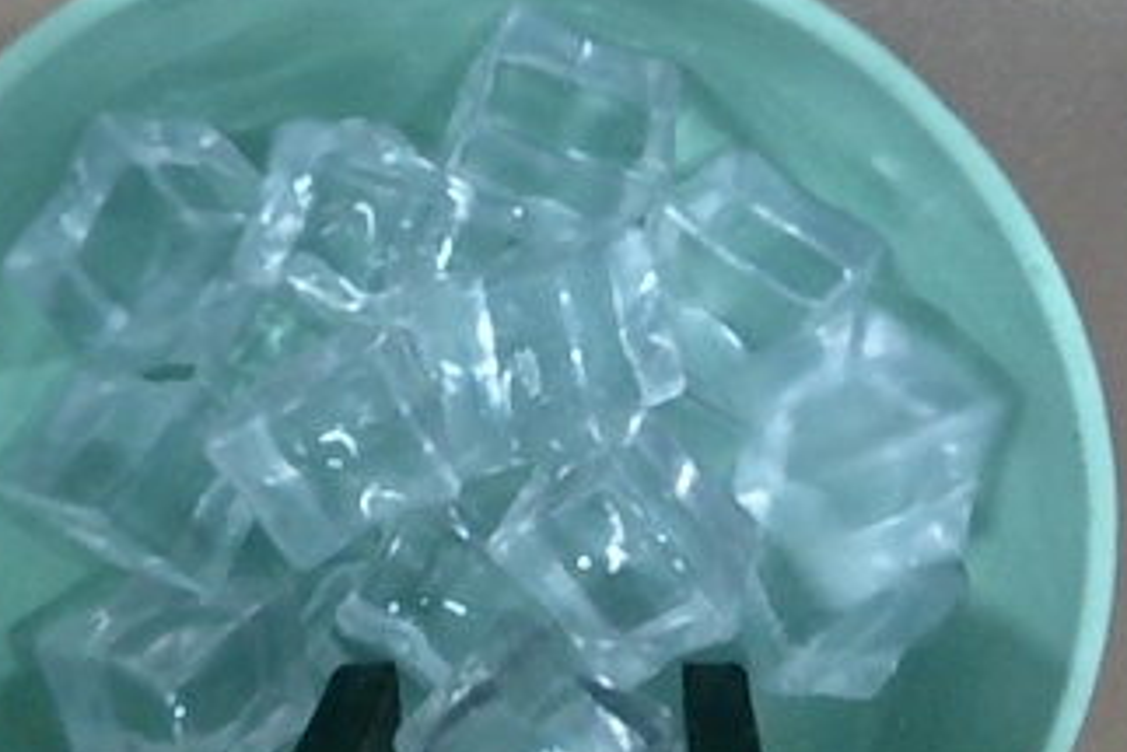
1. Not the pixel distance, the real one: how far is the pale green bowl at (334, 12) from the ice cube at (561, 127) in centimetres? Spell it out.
three centimetres
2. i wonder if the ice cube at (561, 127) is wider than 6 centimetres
nope
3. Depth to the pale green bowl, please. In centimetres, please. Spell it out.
fourteen centimetres
